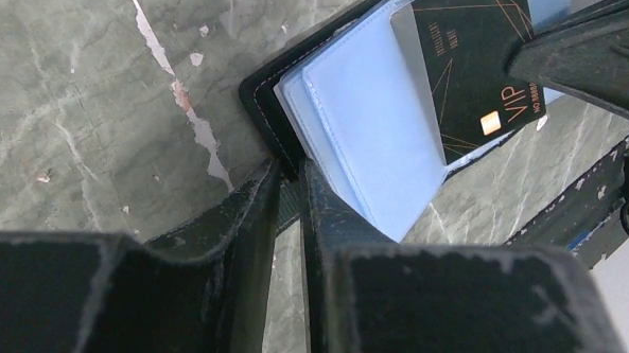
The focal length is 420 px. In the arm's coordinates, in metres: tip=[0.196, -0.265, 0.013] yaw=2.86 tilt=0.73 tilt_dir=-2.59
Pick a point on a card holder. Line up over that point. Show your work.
Card holder: pixel (256, 91)
Spot straight below the gripper: (299, 164)
Gap right in the picture ≈ -0.016 m
Gap up in the picture ≈ 0.030 m
Picture right, in the arm's axes = (cos(yaw), sin(yaw)) = (cos(2.86), sin(2.86)) = (-0.961, 0.278)
Picture up, in the arm's axes = (-sin(yaw), cos(yaw)) = (-0.278, -0.961)
Move = gap right × picture right + gap up × picture up = -0.016 × (-0.961, 0.278) + 0.030 × (-0.278, -0.961) = (0.007, -0.033) m
Goal = tip + move = (0.196, -0.265) + (0.007, -0.033) = (0.203, -0.298) m
Length of the move = √(0.007² + (-0.033)²) = 0.034 m
Already lined up (within 0.02 m)? 0.034 ≥ 0.02, so no
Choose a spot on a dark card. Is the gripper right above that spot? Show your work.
Dark card: pixel (472, 20)
Spot straight below the gripper: (299, 164)
Gap right in the picture ≈ 0.070 m
Gap up in the picture ≈ 0.048 m
Picture right, in the arm's axes = (cos(yaw), sin(yaw)) = (cos(2.86), sin(2.86)) = (-0.961, 0.278)
Picture up, in the arm's axes = (-sin(yaw), cos(yaw)) = (-0.278, -0.961)
Move = gap right × picture right + gap up × picture up = 0.070 × (-0.961, 0.278) + 0.048 × (-0.278, -0.961) = (-0.081, -0.027) m
Goal = tip + move = (0.196, -0.265) + (-0.081, -0.027) = (0.115, -0.292) m
Length of the move = √((-0.081)² + (-0.027)²) = 0.085 m
Lined up (within 0.02 m)? 0.085 ≥ 0.02, so no
